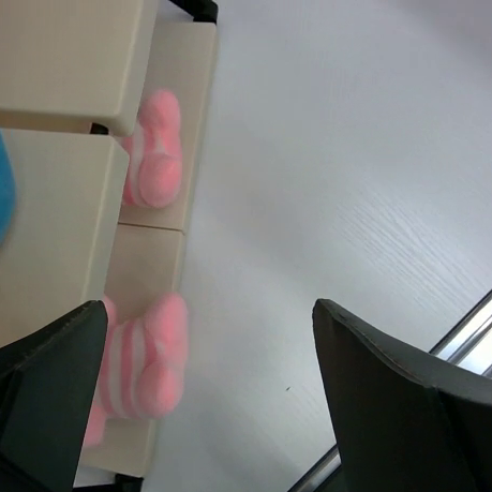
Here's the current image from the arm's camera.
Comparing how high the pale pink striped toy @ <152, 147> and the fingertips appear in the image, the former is higher.
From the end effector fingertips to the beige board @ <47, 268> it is 9.3 centimeters.
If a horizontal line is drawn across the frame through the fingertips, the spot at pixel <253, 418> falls below it.
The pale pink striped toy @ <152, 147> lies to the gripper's left.
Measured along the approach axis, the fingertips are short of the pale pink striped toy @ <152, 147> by 22.1 centimeters.
